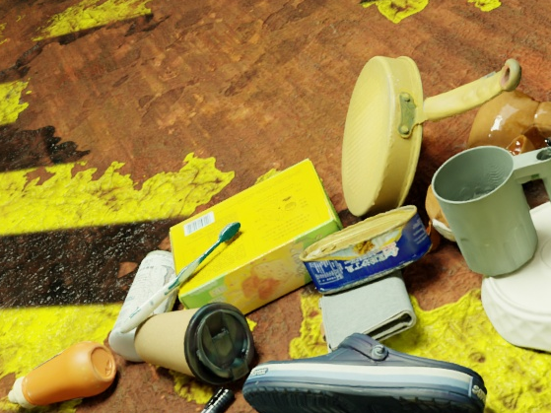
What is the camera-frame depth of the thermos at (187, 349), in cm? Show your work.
Edges: (134, 344), (254, 344)
Real size across the view ≈ 13.7 cm
Size in the image = 254 - 134 = 120 px
Focal length ≈ 900 px
Distance = focal length · real size / size in the image = 900 · 13.7 / 120 = 102.8 cm
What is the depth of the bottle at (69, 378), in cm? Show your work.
Edges: (11, 402), (112, 351)
Real size across the view ≈ 13.8 cm
Size in the image = √((112 - 11)² + (402 - 351)²) = 113 px
Distance = focal length · real size / size in the image = 900 · 13.8 / 113 = 109.9 cm
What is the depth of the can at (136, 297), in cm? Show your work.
Edges: (170, 251), (123, 358)
Real size across the view ≈ 14.7 cm
Size in the image = √((170 - 123)² + (358 - 251)²) = 117 px
Distance = focal length · real size / size in the image = 900 · 14.7 / 117 = 113.1 cm
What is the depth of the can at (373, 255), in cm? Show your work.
Edges: (310, 276), (424, 225)
Real size across the view ≈ 14.0 cm
Size in the image = √((424 - 310)² + (276 - 225)²) = 125 px
Distance = focal length · real size / size in the image = 900 · 14.0 / 125 = 100.8 cm
